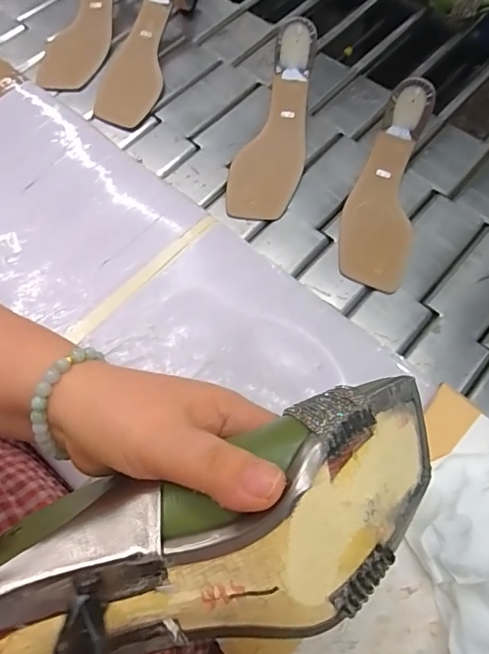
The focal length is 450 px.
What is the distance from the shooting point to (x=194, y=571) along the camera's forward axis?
0.185 metres

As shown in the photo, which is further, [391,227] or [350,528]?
[391,227]

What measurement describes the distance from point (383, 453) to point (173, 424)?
97 mm

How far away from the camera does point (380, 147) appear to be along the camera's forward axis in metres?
0.502

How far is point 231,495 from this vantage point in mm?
178

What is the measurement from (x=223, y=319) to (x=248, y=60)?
387 mm

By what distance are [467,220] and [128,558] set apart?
1.547ft

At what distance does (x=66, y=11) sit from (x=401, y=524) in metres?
0.732

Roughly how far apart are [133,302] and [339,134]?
33.0cm

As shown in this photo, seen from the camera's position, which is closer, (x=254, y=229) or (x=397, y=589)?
(x=397, y=589)

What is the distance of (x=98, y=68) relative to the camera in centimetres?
59.0

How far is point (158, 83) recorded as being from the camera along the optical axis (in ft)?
1.820

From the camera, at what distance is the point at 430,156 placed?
521 millimetres

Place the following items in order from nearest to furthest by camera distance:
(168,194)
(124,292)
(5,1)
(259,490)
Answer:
(259,490), (124,292), (168,194), (5,1)

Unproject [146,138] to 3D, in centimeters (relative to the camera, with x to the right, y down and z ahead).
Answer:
(-11.6, -22.3, 53.4)

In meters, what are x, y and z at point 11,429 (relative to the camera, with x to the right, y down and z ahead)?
(-0.127, 0.056, 0.248)

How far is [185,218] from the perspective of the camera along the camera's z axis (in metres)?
0.434

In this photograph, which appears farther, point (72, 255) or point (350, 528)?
point (72, 255)

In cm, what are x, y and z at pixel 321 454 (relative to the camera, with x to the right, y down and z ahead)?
(3.1, 5.1, 18.5)

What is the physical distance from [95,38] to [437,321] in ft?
1.849

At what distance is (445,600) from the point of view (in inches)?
11.87

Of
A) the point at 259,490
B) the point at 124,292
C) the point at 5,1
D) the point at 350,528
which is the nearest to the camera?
the point at 259,490

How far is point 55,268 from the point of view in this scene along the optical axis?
0.417 meters
